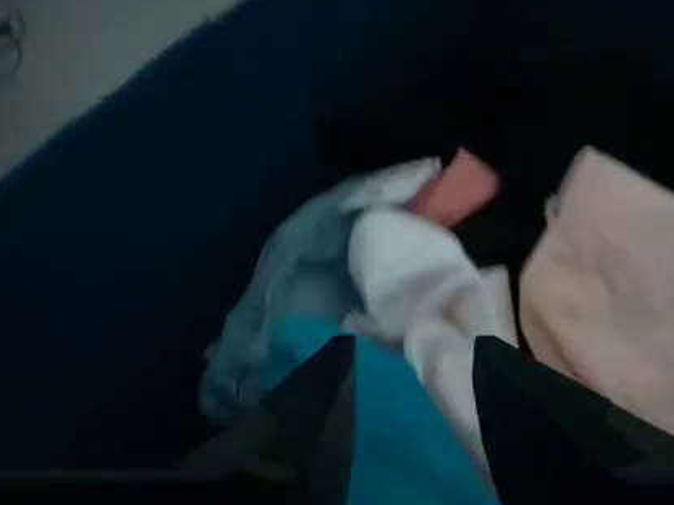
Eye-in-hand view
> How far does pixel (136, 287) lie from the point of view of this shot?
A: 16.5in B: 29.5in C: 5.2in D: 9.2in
D
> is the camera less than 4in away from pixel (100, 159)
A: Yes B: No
B
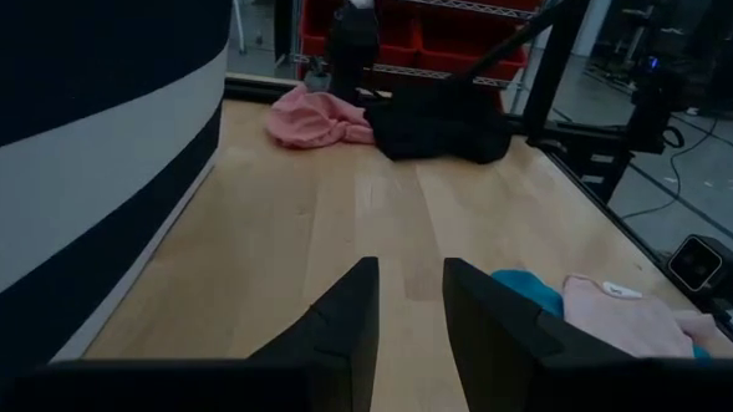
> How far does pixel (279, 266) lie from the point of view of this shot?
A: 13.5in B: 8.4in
A
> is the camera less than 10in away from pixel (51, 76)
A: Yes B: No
A
